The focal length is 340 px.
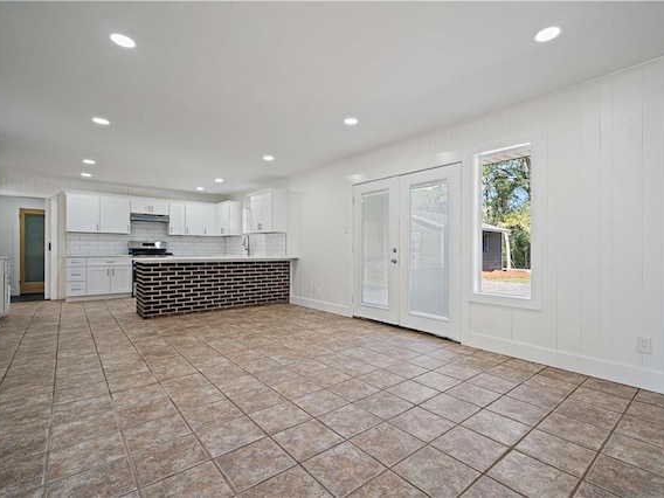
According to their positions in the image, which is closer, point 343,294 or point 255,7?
point 255,7

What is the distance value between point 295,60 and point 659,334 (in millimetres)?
3504

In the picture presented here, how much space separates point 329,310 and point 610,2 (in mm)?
4881

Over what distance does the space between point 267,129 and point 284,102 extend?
85cm

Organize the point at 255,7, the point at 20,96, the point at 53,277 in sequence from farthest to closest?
the point at 53,277 > the point at 20,96 > the point at 255,7

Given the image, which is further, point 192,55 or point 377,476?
point 192,55

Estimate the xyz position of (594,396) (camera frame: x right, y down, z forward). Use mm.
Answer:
(1920, 1080, 2392)

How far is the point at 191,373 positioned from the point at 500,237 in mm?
3307

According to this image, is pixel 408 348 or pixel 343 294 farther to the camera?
pixel 343 294

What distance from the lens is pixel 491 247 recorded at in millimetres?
3621

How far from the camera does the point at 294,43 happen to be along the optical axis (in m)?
2.42

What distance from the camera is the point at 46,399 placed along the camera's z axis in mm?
2412

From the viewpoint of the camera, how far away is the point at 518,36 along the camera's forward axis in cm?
227

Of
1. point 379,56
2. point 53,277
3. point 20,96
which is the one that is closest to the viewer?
point 379,56

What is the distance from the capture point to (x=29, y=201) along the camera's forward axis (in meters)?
8.23

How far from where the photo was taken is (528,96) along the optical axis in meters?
3.13

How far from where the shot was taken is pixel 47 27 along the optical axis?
2.31 meters

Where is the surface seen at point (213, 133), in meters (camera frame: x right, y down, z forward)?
(-1.53, -1.49, 4.40)

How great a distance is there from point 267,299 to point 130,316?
2239mm

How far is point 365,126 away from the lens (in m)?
4.05

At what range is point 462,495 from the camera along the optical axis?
143 cm

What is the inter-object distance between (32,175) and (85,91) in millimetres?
5130

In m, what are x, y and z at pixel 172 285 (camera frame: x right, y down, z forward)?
(-2.53, 0.59, 5.43)
